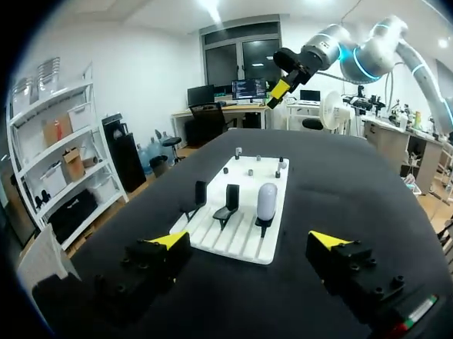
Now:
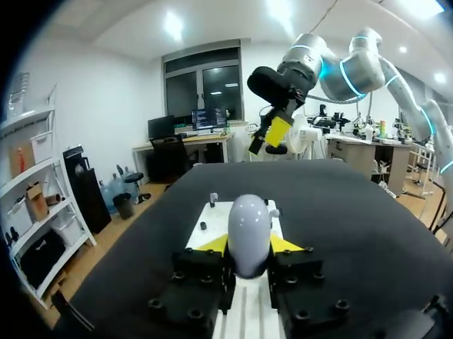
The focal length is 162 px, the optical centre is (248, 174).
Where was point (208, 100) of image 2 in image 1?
[248, 71]
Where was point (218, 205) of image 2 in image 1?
[241, 158]
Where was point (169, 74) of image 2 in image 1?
[208, 46]
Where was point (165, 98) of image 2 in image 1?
[205, 68]
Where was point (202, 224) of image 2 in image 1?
[225, 169]
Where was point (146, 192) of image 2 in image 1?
[182, 155]
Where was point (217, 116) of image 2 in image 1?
[256, 87]
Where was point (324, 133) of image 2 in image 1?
[359, 114]
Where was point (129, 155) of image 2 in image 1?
[168, 121]
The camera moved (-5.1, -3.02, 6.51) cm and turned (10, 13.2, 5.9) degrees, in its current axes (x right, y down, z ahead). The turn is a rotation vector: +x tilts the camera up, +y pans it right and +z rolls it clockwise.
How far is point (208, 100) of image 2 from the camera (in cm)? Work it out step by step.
In image 1: (248, 71)
Lens distortion: too large to triangulate
Depth ≈ 278.1 cm
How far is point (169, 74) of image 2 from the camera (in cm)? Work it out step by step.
In image 1: (208, 46)
Lens distortion: too large to triangulate
Depth ≈ 259.1 cm
